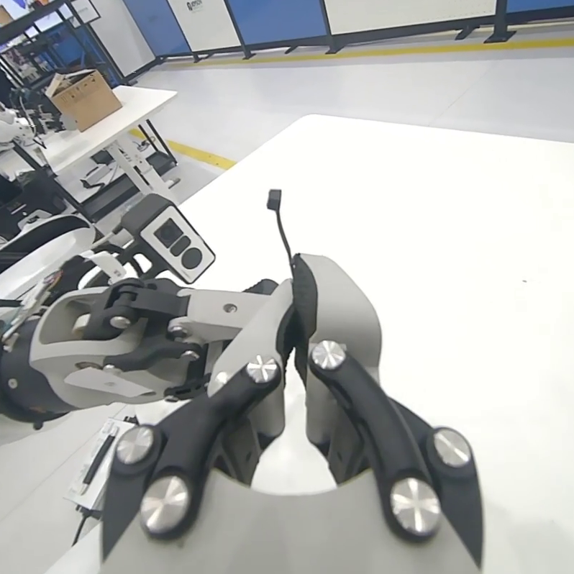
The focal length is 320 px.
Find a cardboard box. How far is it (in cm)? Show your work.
Location: (81, 96)
Opposite edges: (60, 110), (104, 80)
Apparent size = sqrt((104 - 60)**2 + (110 - 80)**2) = 53 px
Real size ~ 22.1 cm
Distance from the camera = focal length * real size / apparent size = 320 * 22.1 / 53 = 133.4 cm
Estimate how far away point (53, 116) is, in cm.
142.5
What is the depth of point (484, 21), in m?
2.010
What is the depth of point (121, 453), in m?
0.065
